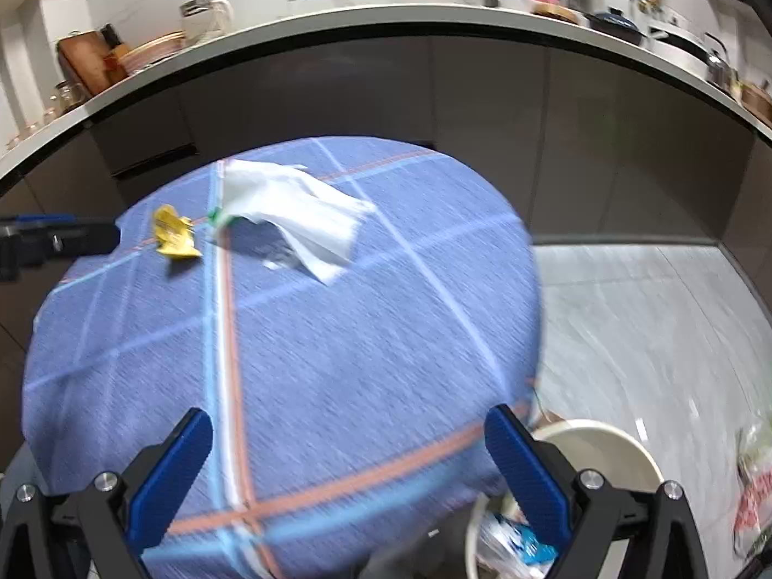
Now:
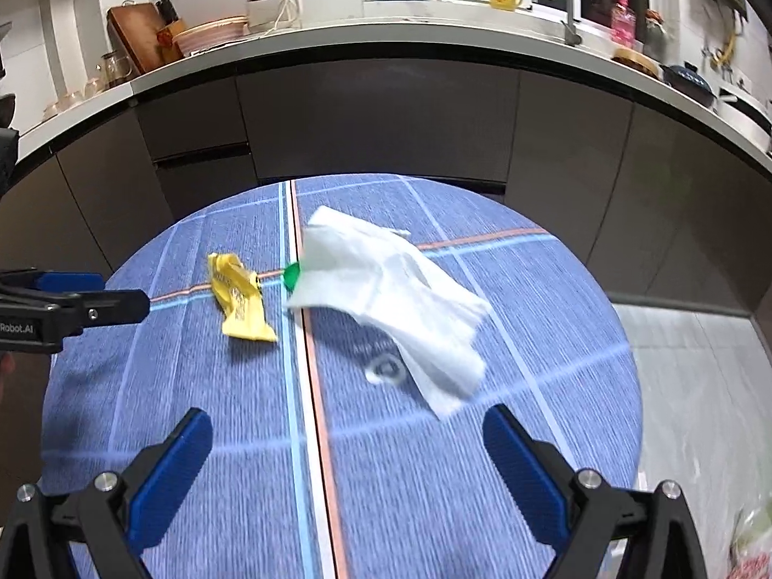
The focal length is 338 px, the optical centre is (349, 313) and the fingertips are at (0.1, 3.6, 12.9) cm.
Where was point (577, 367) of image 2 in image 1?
[454, 233]
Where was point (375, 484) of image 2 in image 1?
[268, 335]
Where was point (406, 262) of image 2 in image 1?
[297, 183]
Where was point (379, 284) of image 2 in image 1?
[266, 191]
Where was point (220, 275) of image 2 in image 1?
[159, 221]
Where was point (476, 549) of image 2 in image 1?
[354, 373]
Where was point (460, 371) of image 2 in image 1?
[334, 241]
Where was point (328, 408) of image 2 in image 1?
[235, 290]
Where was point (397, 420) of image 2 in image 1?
[288, 288]
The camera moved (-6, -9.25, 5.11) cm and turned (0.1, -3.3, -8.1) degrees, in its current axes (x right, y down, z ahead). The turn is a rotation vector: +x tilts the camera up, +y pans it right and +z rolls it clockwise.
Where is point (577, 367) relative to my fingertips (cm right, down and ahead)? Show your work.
In image 1: (454, 233)
Lens distortion: too large to triangulate
Depth by eye ≈ 21.2 cm
Right of the camera ≈ 17.3 cm
Down from the camera ≈ 4.1 cm
From the fingertips = (right, down, depth) - fingertips = (17.3, 4.1, 21.2) - (0.1, 3.6, 12.9) = (17.2, 0.5, 8.3) cm
If I closed now, would that point be between the fingertips? no
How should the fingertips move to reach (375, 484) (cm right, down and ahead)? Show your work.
In image 1: (268, 335)
Lens distortion: too large to triangulate
Depth by eye ≈ 18.0 cm
Right of the camera ≈ 1.5 cm
Down from the camera ≈ 10.0 cm
From the fingertips = (right, down, depth) - fingertips = (1.5, 10.0, 18.0) - (0.1, 3.6, 12.9) = (1.4, 6.4, 5.1) cm
If I closed now, would that point be between the fingertips? no
